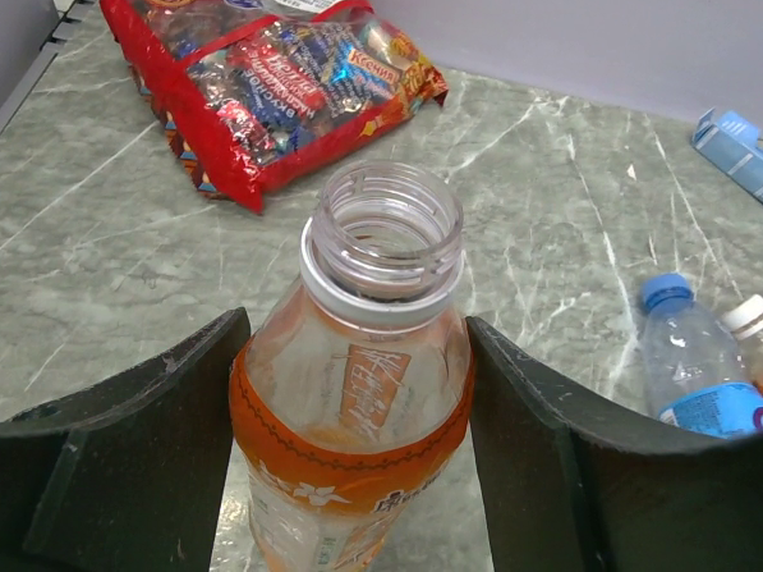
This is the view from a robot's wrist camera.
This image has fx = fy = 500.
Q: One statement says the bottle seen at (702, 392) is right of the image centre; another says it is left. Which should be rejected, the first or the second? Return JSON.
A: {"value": "the second"}
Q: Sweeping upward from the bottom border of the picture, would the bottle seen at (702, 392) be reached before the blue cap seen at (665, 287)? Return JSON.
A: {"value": "yes"}
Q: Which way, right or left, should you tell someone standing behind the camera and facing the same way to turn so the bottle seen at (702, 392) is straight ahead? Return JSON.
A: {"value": "right"}
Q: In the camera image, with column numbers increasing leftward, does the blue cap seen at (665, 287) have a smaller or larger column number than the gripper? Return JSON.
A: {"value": "smaller"}
